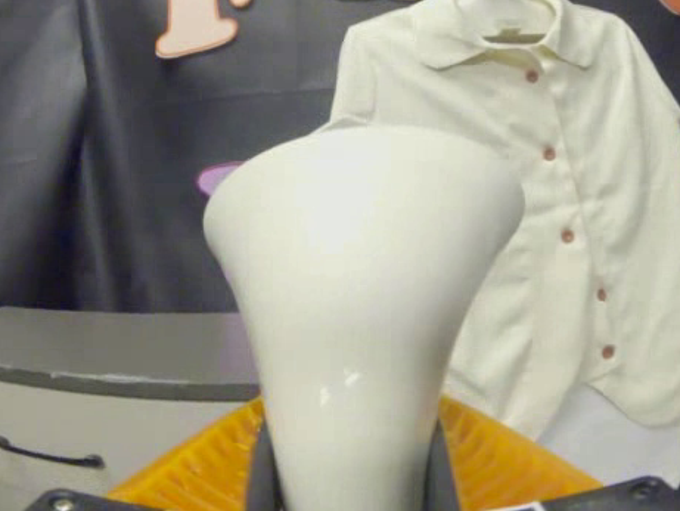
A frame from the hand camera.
(1) How far is the cream button-up shirt near (580, 201) away from the white garment steamer near (359, 290)? (Unit: cm) No need to be exact. Format: JSON
Solution: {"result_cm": 38}
(2) How far is the point at (679, 254) away from the point at (80, 107)? (Unit: cm) No need to be exact. Format: JSON
Solution: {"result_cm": 91}
(3) How far is the point at (230, 130) away from the point at (667, 47)? (Unit: cm) No need to be exact. Format: JSON
Solution: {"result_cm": 91}
(4) How far is the point at (267, 276) away from the point at (28, 126)? (Unit: cm) No need to be exact. Format: JSON
Solution: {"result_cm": 81}
(5) Depth difference? the cream button-up shirt near (580, 201) vs. the white garment steamer near (359, 290). (Unit: cm) No need to be exact. Format: JSON
Solution: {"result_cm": 31}
